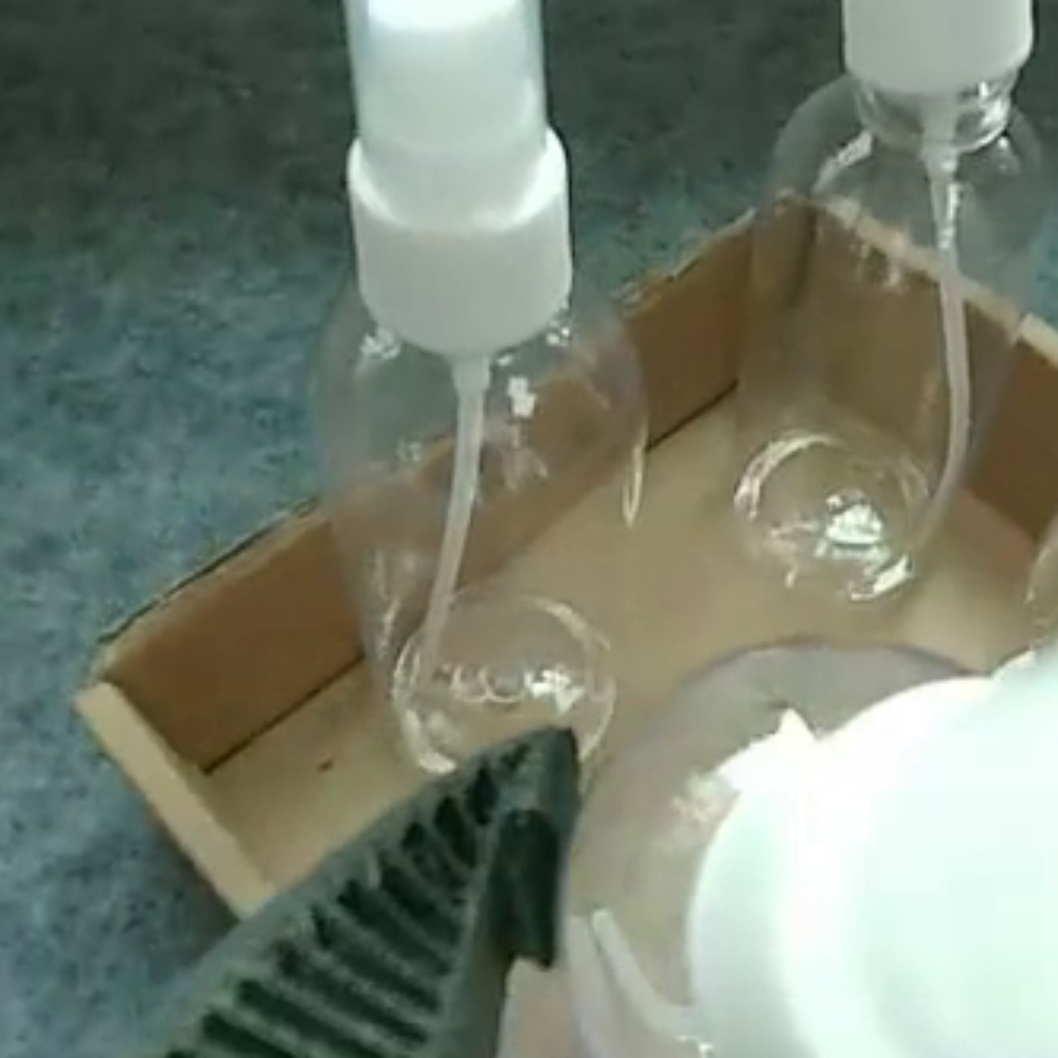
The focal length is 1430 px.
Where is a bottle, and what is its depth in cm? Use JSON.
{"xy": [478, 379], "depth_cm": 15.7}
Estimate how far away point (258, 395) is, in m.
0.28
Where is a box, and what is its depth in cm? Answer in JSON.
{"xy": [233, 703], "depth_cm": 22.2}
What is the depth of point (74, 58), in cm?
32.3
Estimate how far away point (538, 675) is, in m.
0.21
